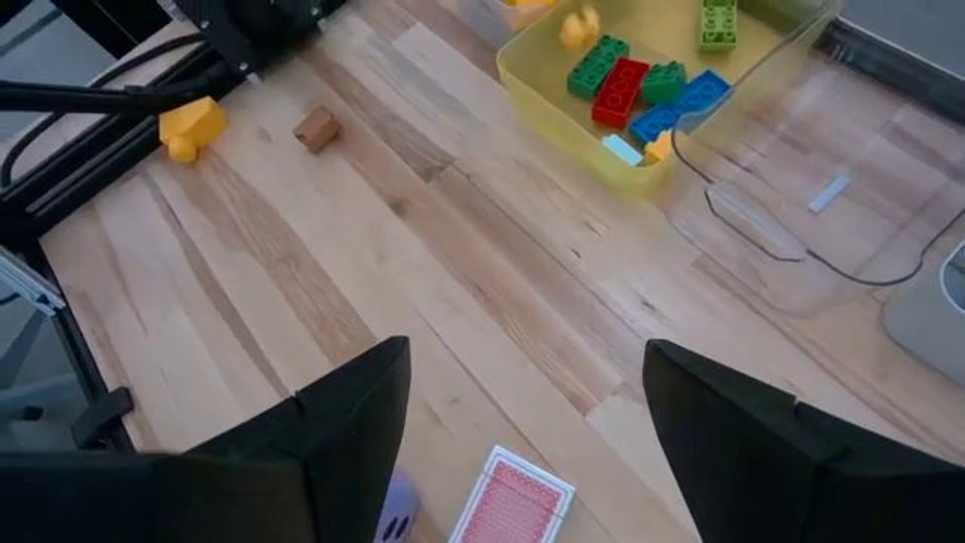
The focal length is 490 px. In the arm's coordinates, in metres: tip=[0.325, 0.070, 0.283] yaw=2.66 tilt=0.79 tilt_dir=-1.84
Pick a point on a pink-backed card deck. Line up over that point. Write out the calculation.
Pink-backed card deck: pixel (520, 498)
Going straight down, the gripper lands at: (577, 445)
Gap right in the image ≈ -0.044 m
Gap up in the image ≈ -0.037 m
Image right, in the arm's axes = (cos(yaw), sin(yaw)) = (cos(2.66), sin(2.66)) = (-0.886, 0.463)
Image up, in the arm's axes = (-sin(yaw), cos(yaw)) = (-0.463, -0.886)
Move = gap right · image right + gap up · image up = -0.044 · (-0.886, 0.463) + (-0.037) · (-0.463, -0.886) = (0.056, 0.012) m
Goal = tip + move = (0.325, 0.070) + (0.056, 0.012) = (0.381, 0.082) m
Length of the move = √(0.056² + 0.012²) = 0.057 m
Lined up already (within 0.02 m)? 0.057 ≥ 0.02, so no
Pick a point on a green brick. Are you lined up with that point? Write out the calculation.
Green brick: pixel (665, 82)
Going straight down, the gripper lands at: (577, 445)
Gap right in the image ≈ 0.103 m
Gap up in the image ≈ 0.312 m
Image right, in the arm's axes = (cos(yaw), sin(yaw)) = (cos(2.66), sin(2.66)) = (-0.886, 0.463)
Image up, in the arm's axes = (-sin(yaw), cos(yaw)) = (-0.463, -0.886)
Move = gap right · image right + gap up · image up = 0.103 · (-0.886, 0.463) + 0.312 · (-0.463, -0.886) = (-0.236, -0.229) m
Goal = tip + move = (0.325, 0.070) + (-0.236, -0.229) = (0.089, -0.159) m
Length of the move = √((-0.236)² + (-0.229)²) = 0.329 m
Lined up (within 0.02 m)? 0.329 ≥ 0.02, so no
